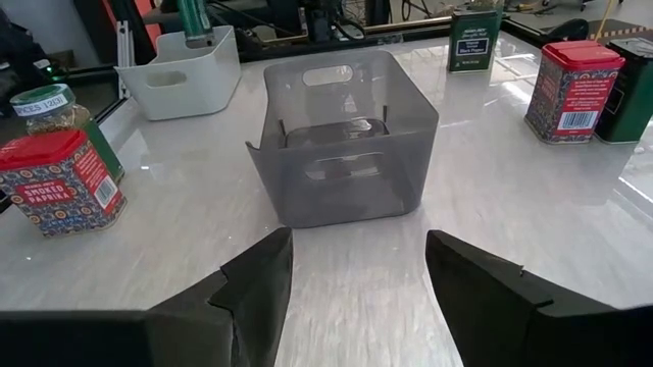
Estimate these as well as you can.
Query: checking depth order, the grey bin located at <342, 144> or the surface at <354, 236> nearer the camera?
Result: The grey bin located at <342, 144> is in front.
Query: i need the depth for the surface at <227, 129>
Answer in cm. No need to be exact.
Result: Roughly 47 centimetres.
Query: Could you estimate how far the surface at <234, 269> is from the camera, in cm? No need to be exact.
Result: Looks like 8 centimetres.
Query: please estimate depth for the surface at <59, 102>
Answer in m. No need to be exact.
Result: The depth is 0.31 metres.
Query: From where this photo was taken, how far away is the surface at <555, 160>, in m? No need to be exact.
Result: Approximately 0.33 metres.
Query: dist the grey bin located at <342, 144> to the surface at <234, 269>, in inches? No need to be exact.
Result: The distance is about 6 inches.
